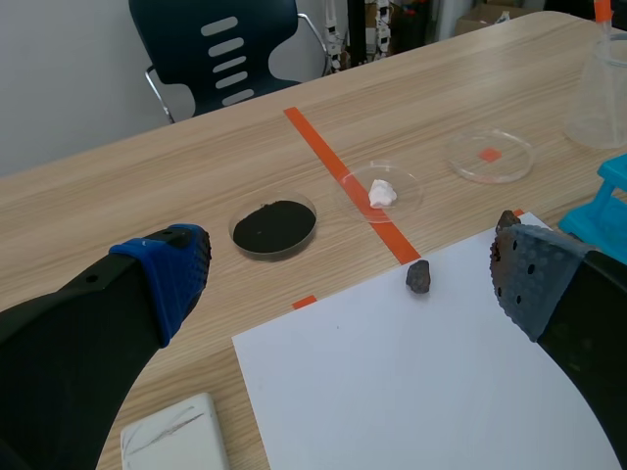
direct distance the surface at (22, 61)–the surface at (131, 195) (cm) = 68.2
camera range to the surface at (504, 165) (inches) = 16.3
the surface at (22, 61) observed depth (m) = 0.849
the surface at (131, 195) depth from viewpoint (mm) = 456
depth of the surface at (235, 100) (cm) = 120.6
